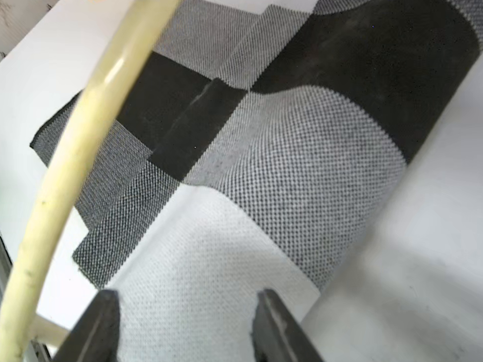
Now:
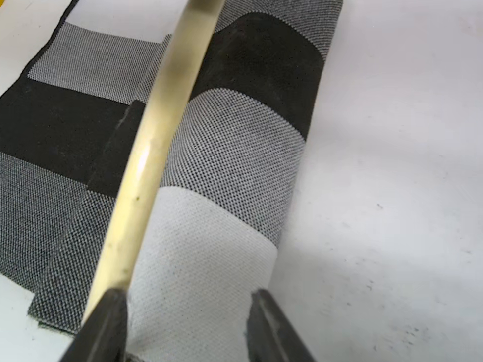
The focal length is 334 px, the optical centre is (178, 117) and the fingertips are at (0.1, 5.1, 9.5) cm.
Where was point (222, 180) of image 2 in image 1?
[263, 190]
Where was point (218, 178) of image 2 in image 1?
[259, 186]
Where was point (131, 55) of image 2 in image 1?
[230, 27]
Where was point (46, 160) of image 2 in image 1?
[131, 122]
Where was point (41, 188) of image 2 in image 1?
[121, 147]
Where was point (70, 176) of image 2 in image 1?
[145, 142]
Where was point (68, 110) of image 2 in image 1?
[160, 77]
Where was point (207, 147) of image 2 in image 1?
[259, 150]
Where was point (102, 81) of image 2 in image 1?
[196, 52]
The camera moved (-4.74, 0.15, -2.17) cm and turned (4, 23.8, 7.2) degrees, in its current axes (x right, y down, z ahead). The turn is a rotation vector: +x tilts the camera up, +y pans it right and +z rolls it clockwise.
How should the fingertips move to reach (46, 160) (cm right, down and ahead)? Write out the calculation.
Same point in image 1: (131, 122)
Lens distortion: small
Corrected for the turn = (131, 122) rotated by (-4, -23.8, -7.2) degrees = (-27, 165)
Shift in x = -27 - 46 = -73 px
Pixels from centre = -27 - 178 = -205 px
Depth = (focal length * move right - pixels from centre * move ahead) / shift = (334 * (-4.74) - (-205) * (-2.17)) / (-73) = (-1583.16 - 444.85) / (-73) = -2028.01 / (-73) = 27.8 cm
Right of the camera ≈ -11.0 cm
Down from the camera ≈ 3.3 cm
Offset = (right, down, depth) - fingertips = (-11.0, 3.3, 27.8) - (0.1, 5.1, 9.5) = (-11.1, -1.8, 18.3) cm
Would closing now pinch that exact spot? no
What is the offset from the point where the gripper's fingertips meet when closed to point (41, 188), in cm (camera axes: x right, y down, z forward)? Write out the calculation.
Same point in image 1: (121, 147)
Lens distortion: small
Corrected for the turn = (121, 147) rotated by (-4, -23.8, -7.2) degrees = (-37, 197)
Shift in x = -37 - 41 = -78 px
Pixels from centre = -37 - 178 = -215 px
Depth = (focal length * move right - pixels from centre * move ahead) / shift = (334 * (-4.74) - (-215) * (-2.17)) / (-78) = (-1583.16 - 466.55) / (-78) = -2049.71 / (-78) = 26.3 cm
Right of the camera ≈ -10.8 cm
Down from the camera ≈ 5.2 cm
Offset = (right, down, depth) - fingertips = (-10.8, 5.2, 26.3) - (0.1, 5.1, 9.5) = (-10.9, 0.1, 16.8) cm
Would closing now pinch that exact spot? no
